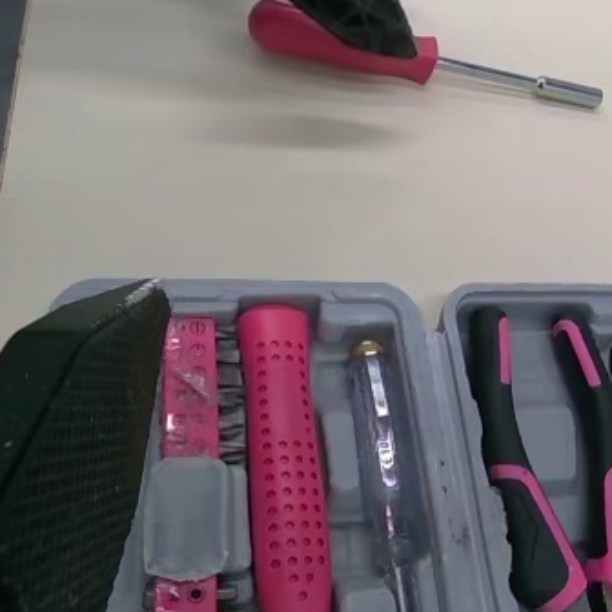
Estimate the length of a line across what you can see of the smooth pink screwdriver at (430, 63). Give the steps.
Real size ≈ 17.5 cm
Edge pixels: (248, 20), (599, 103)
Size in pixels = √((599 − 248)² + (103 − 20)²) = 361 px
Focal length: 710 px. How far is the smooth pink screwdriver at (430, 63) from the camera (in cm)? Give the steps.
Distance = focal length × real size / size in pixels = 710 × 17.5 / 361 = 34.4 cm
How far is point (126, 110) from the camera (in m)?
0.30
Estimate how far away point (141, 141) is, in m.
0.29
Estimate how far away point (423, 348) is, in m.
0.24
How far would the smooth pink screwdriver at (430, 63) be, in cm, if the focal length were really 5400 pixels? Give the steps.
Distance = focal length × real size / size in pixels = 5400 × 17.5 / 361 = 261.8 cm
